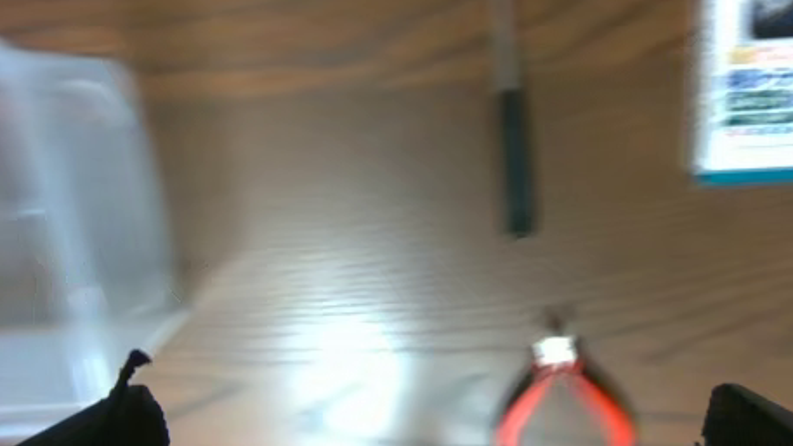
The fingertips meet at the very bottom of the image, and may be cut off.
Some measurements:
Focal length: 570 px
lens-to-container at pixel column 26, row 282 distance (centimeters): 36
left or right from the gripper to the container at pixel column 26, row 282: left
side shift to align with the red-and-black cutting pliers (centimeters; use signs: + is right): +8
